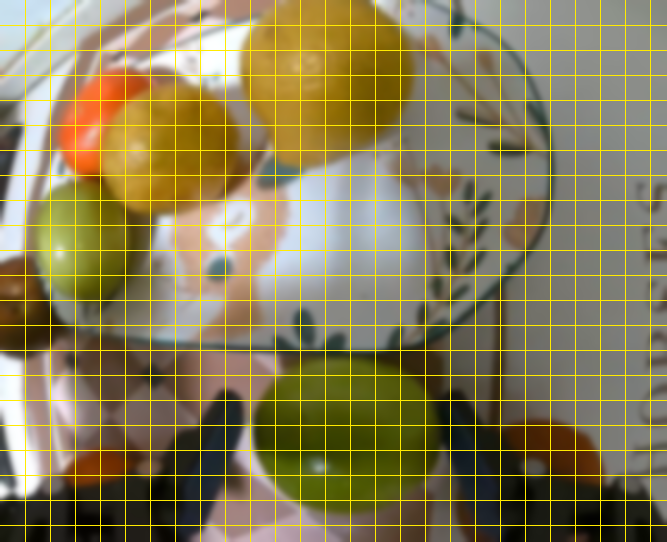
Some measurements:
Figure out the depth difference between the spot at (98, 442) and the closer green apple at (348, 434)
The spot at (98, 442) is farther by 9.2 centimeters.
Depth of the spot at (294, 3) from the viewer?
It's 9.5 centimeters away.
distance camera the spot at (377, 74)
The spot at (377, 74) sits about 9.6 centimeters away.
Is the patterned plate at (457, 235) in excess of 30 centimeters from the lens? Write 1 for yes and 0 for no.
0
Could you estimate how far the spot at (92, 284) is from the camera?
Approximately 14.0 centimeters.
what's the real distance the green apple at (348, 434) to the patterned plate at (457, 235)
Approximately 8.0 centimeters.
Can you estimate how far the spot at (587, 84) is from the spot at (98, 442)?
Just about 35.1 centimeters.
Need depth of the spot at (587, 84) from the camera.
12.7 centimeters.
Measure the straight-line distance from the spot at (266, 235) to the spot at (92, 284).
I get 8.7 centimeters.
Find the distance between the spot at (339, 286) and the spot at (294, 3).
I'd say 10.5 centimeters.
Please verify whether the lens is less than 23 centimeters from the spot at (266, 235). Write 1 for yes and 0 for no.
1
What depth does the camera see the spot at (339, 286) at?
Somewhere near 13.5 centimeters.
